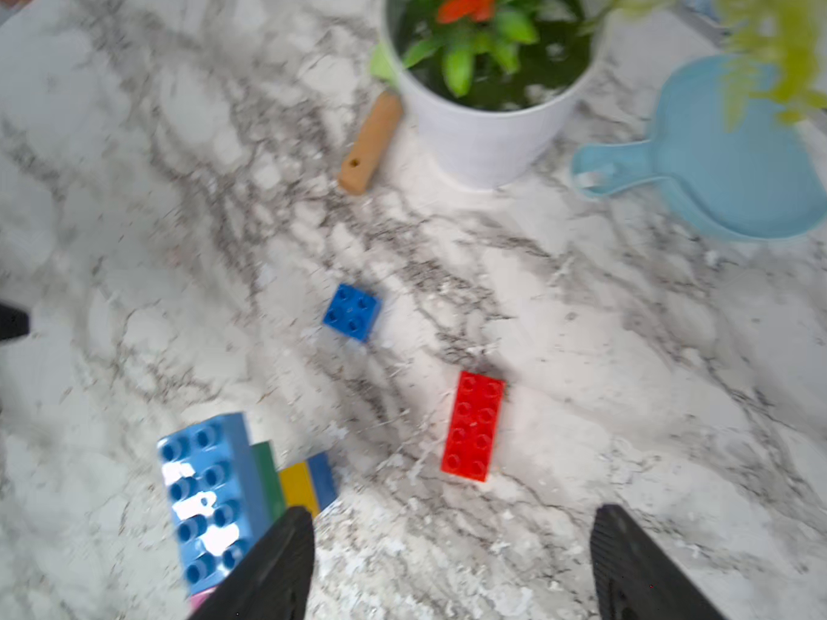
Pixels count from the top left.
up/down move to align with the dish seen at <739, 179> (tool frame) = Up by 2.5cm
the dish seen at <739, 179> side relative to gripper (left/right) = Right
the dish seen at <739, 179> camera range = 31.4cm
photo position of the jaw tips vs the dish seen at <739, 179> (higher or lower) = Lower
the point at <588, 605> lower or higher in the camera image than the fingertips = Lower
